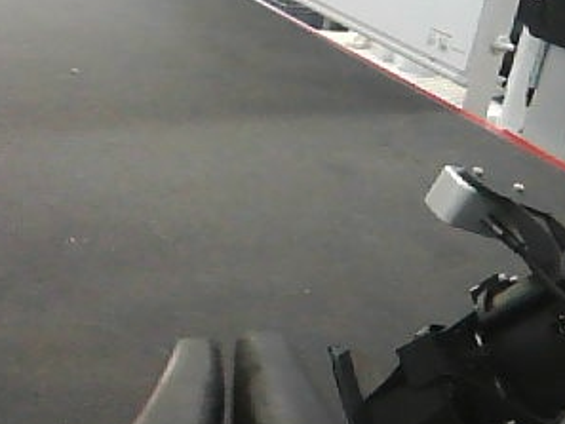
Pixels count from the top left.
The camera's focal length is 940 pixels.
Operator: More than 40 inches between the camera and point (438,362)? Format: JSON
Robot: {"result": false}
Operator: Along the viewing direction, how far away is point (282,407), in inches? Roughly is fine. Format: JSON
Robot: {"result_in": 4}
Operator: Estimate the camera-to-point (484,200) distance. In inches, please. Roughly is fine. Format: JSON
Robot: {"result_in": 18}
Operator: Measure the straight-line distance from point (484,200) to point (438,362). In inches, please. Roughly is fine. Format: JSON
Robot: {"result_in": 3}
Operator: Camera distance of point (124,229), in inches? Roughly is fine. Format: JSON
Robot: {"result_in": 29}
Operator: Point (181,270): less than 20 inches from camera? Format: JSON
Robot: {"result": false}
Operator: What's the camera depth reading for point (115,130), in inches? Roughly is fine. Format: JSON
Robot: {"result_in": 37}
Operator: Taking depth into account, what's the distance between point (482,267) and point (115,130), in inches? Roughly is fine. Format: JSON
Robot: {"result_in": 15}
